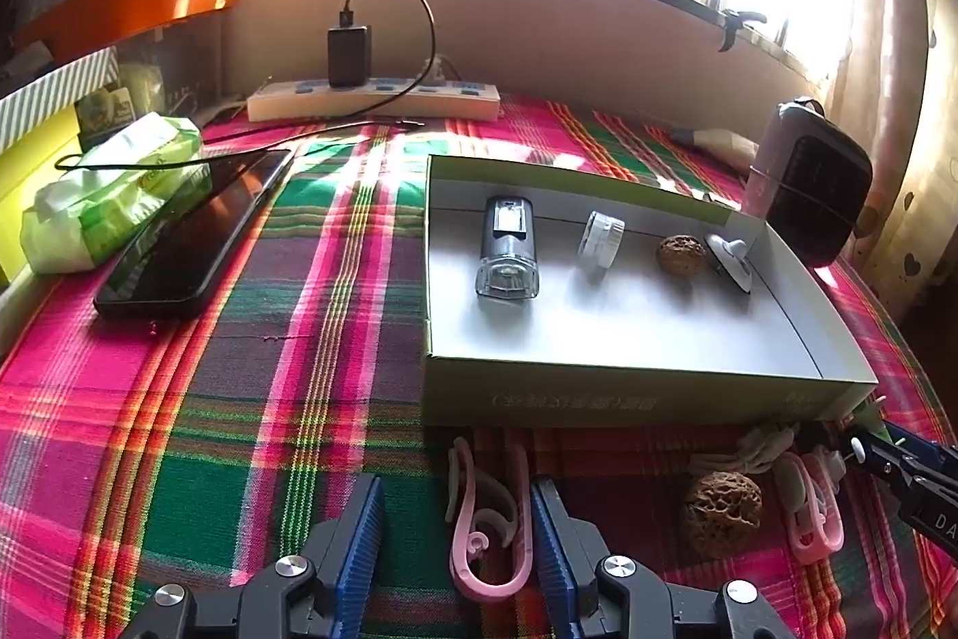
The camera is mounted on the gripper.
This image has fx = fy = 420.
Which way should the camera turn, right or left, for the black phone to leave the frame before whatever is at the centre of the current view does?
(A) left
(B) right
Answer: B
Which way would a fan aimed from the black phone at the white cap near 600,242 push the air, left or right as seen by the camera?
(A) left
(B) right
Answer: B
